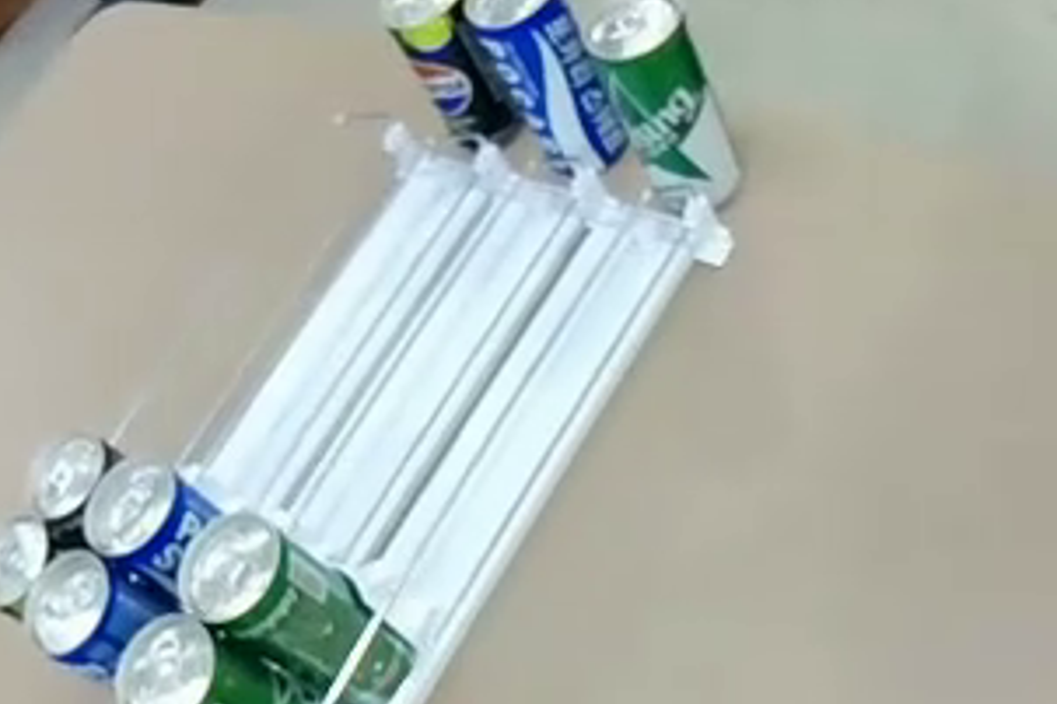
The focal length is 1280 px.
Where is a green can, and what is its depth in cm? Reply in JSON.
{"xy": [250, 583], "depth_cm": 52.4}
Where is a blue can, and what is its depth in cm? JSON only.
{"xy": [85, 614], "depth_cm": 54.8}
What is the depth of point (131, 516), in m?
0.562
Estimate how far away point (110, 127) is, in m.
0.959
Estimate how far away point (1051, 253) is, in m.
0.620
